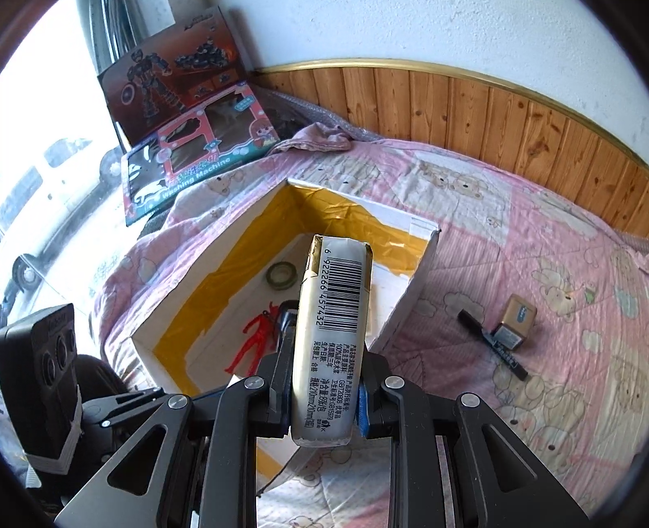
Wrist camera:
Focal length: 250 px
How far does the camera sit from the spot at pixel <500, 200>? Measure in cm. It's roughly 42.2 centimeters from the lens.
How far does the camera sit from the spot at pixel <454, 387>? Measure in cm. It's roughly 24.9 centimeters from the lens.
How far does the camera sit from the spot at pixel <174, 225>? Measure in cm. It's roughly 49.1 centimeters from the lens.
How far does the camera sit from the spot at pixel <395, 196>? Measure in cm. It's roughly 46.7 centimeters from the lens.
How far does the camera sit from the spot at pixel <329, 453>? Measure in cm. It's roughly 22.8 centimeters from the lens.
